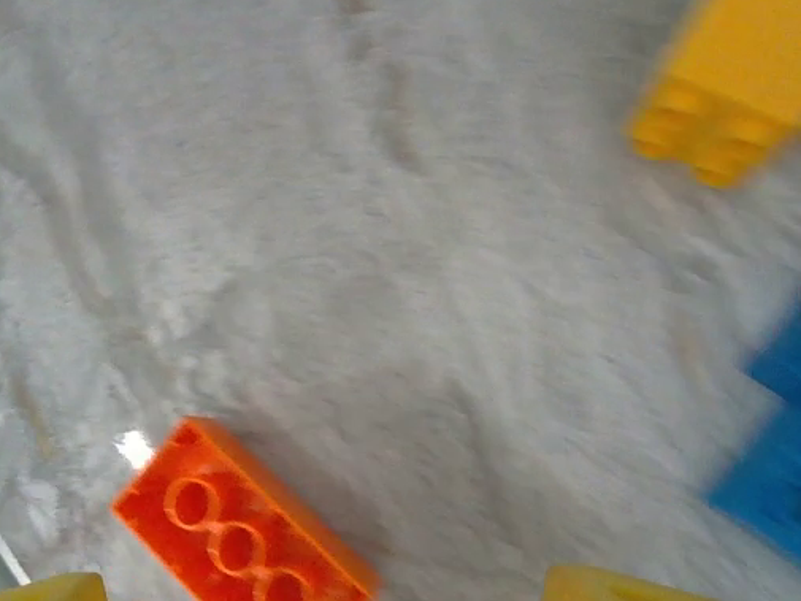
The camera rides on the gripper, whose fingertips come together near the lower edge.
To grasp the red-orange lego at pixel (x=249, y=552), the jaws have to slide left.
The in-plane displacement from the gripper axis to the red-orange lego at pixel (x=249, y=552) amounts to 18 millimetres to the left and 38 millimetres down.
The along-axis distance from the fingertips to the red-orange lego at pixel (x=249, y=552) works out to 52 millimetres.
